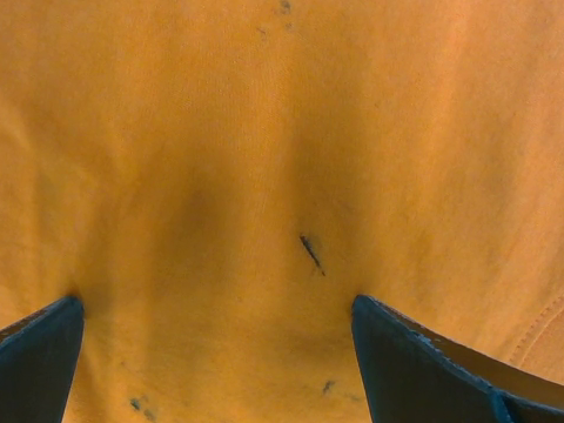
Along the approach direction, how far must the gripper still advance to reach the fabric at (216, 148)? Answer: 3 centimetres.
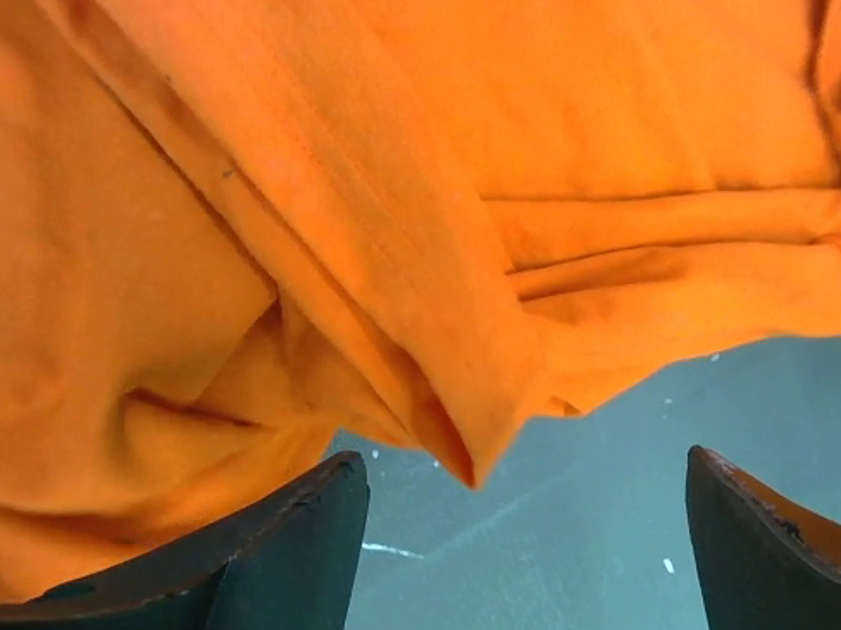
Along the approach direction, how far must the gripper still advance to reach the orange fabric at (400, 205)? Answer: 5 centimetres.
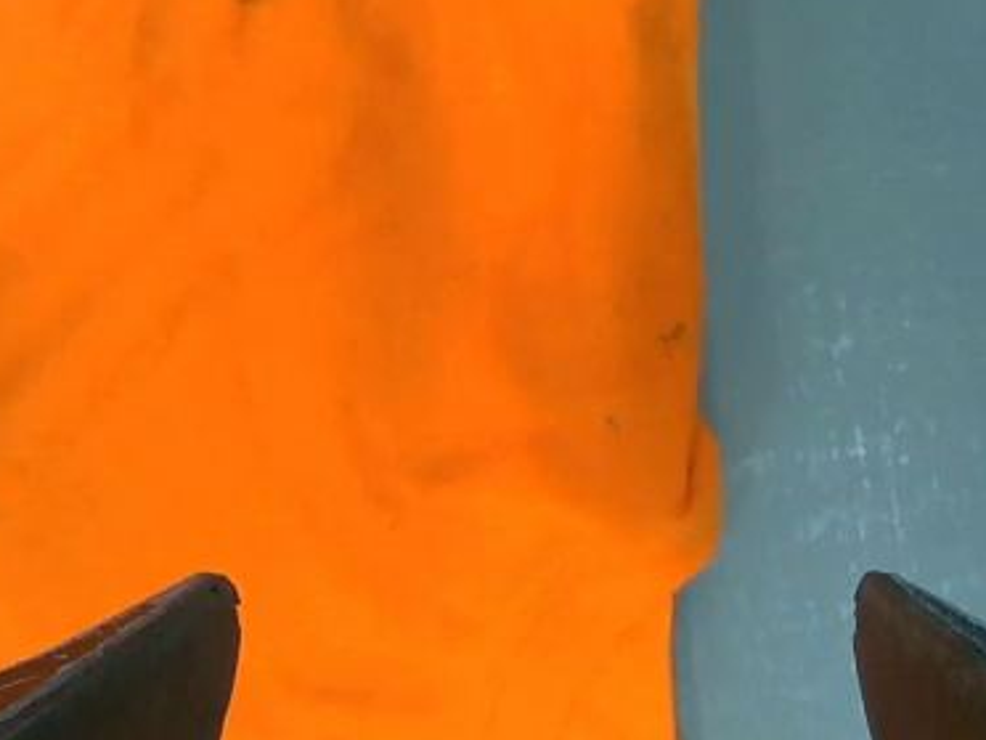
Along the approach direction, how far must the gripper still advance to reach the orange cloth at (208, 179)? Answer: 10 centimetres.
